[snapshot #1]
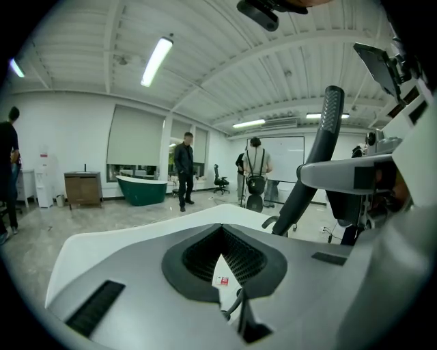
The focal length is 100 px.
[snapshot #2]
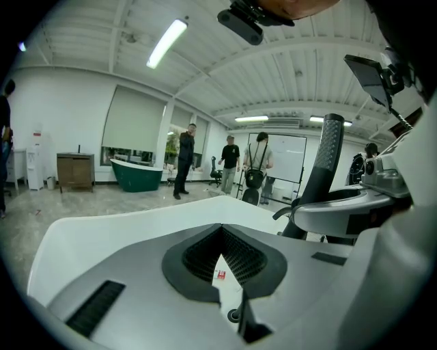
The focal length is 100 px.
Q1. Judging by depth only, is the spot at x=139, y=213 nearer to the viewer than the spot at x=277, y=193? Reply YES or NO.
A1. YES

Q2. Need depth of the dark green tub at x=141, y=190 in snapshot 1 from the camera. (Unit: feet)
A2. 6.0

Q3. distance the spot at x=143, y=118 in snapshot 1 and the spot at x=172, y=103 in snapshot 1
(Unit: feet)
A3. 3.1

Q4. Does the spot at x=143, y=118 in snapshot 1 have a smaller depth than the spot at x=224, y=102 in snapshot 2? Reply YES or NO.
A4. YES

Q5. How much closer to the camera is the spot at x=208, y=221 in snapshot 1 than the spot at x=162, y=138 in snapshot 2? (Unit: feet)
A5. 5.5

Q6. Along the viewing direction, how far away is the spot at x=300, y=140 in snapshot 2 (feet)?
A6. 5.1

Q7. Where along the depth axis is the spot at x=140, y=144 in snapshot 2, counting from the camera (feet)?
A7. 7.6

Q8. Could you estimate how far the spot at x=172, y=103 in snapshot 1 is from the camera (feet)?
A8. 8.3

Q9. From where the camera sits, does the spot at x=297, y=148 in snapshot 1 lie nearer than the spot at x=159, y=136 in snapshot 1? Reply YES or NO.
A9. YES

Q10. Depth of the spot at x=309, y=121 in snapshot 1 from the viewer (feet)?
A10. 8.5

